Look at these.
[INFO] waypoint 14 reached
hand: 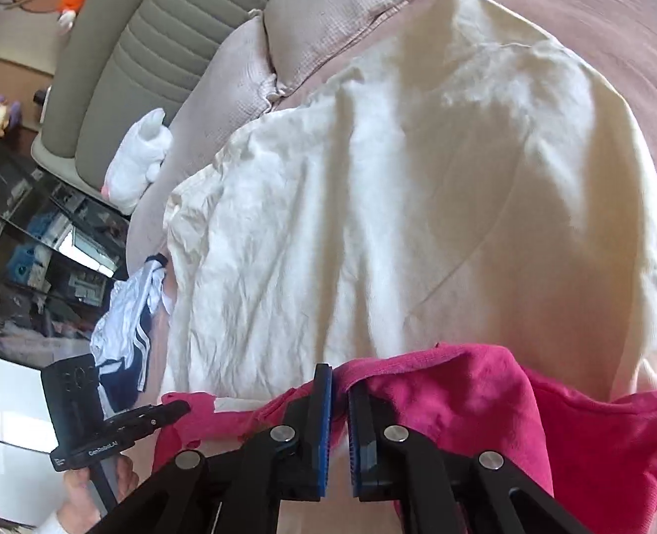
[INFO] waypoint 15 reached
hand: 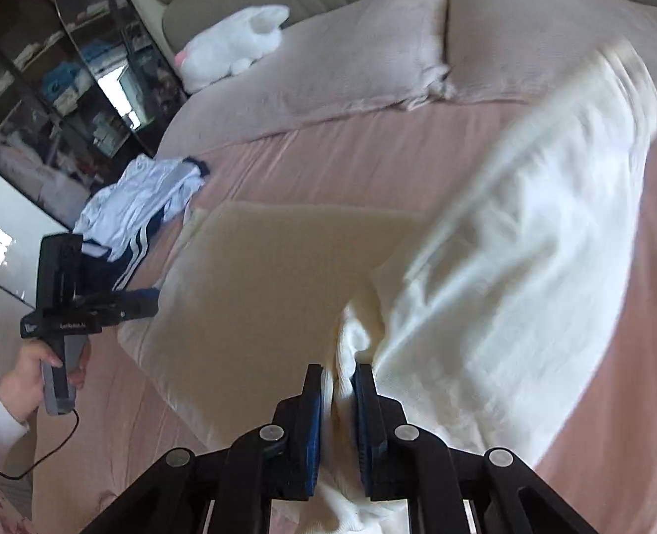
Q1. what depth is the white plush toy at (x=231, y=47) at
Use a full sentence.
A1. The estimated depth of the white plush toy at (x=231, y=47) from the camera is 51.7 centimeters.

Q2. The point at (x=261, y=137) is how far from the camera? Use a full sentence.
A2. In this image, the depth of the point at (x=261, y=137) is roughly 43.4 centimeters.

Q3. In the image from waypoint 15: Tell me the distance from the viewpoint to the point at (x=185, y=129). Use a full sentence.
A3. The point at (x=185, y=129) lies at roughly 53.9 centimeters from the camera.

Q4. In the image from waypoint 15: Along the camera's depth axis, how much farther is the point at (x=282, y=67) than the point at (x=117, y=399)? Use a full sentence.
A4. The range offset of the point at (x=282, y=67) beyond the point at (x=117, y=399) is 14.2 centimeters.

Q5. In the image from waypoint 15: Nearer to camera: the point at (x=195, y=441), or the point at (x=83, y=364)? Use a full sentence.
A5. Measured from the camera, the closer of the point at (x=195, y=441) and the point at (x=83, y=364) is the point at (x=195, y=441).

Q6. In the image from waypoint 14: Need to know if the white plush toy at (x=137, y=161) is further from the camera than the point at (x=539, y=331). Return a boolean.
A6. True

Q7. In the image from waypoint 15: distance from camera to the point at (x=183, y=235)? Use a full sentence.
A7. Looking through the camera, the point at (x=183, y=235) is about 39.7 centimeters away.

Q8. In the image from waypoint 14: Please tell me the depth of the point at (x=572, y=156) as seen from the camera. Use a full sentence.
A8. In camera coordinates, the point at (x=572, y=156) has a depth of 11.8 centimeters.

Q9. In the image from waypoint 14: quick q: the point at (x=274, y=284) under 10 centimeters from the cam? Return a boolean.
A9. False

